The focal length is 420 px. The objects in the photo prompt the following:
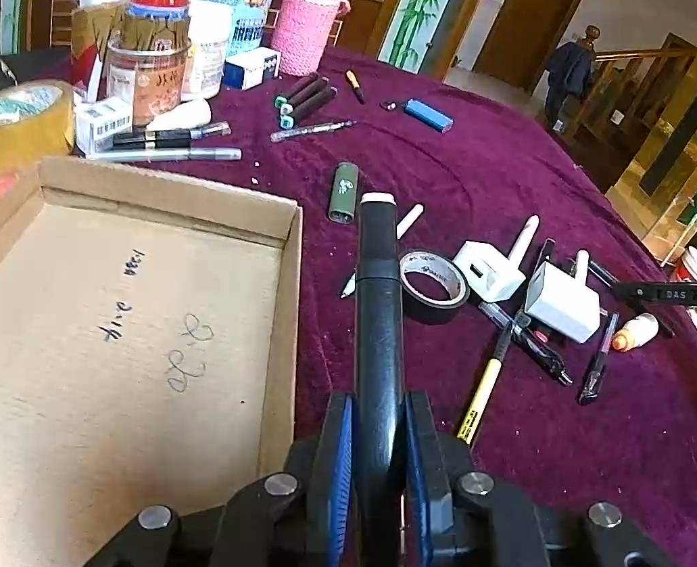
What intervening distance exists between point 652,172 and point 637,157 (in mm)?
168

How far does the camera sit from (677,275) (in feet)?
6.403

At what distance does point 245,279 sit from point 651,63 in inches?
170.11

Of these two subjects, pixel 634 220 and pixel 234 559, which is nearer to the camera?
pixel 234 559

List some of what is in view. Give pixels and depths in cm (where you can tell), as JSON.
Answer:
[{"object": "cardboard box", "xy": [43, 379], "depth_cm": 16.7}, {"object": "yellow tape roll", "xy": [23, 122]}, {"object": "yellow-handled pen", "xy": [479, 400], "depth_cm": 23.8}, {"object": "black tape roll", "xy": [435, 288]}, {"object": "black marker", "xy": [378, 312], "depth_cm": 11.8}]

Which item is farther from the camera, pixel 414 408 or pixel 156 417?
pixel 156 417

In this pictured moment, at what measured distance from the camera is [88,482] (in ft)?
0.469

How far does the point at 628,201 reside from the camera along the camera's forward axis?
1985 millimetres

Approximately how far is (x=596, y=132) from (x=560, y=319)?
359.7 centimetres

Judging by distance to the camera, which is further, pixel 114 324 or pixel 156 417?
pixel 114 324

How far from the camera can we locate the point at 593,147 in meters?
2.862

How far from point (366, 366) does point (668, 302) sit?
1.148ft

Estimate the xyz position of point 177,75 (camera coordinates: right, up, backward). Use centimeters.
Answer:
(-16.6, 19.7, -33.8)

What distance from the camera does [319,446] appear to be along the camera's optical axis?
88 millimetres

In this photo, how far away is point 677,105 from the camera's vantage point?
5.288 ft

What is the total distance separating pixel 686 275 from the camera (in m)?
1.892

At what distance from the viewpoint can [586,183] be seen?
1.985ft

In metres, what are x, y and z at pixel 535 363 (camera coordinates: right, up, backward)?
(0.139, -0.060, -0.286)
